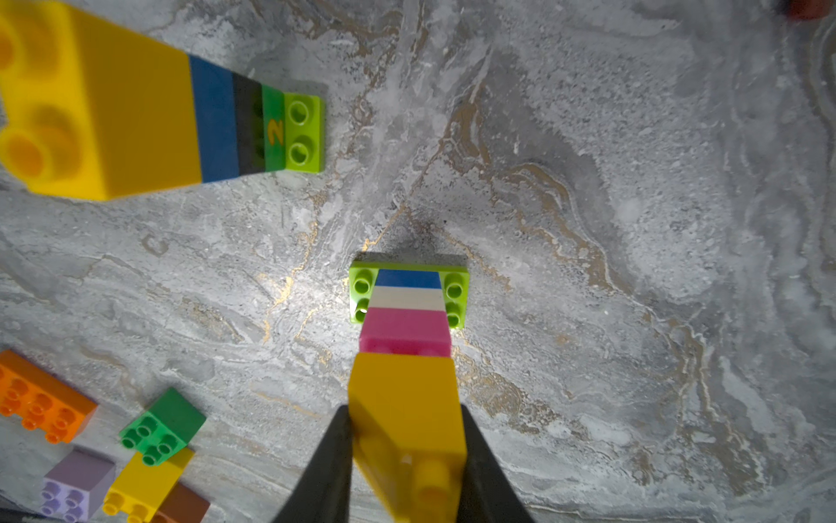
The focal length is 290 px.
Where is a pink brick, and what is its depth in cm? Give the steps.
Pixel: (399, 331)
Edge pixels: (361, 329), (449, 334)
Apparent size = sqrt((449 - 361)^2 + (334 - 329)^2) = 88 px
True size ≈ 3.2 cm
Distance = focal length * true size / apparent size = 290 * 3.2 / 88 = 10.5 cm
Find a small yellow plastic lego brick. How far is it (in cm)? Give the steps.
Pixel: (137, 493)
Edge pixels: (126, 466), (167, 495)
Apparent size = sqrt((167 - 126)^2 + (495 - 466)^2) = 50 px
True size ≈ 3.2 cm
Distance = focal length * true size / apparent size = 290 * 3.2 / 50 = 18.6 cm
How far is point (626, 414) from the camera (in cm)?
18.7
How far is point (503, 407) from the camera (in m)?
0.190
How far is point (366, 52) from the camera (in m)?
0.132
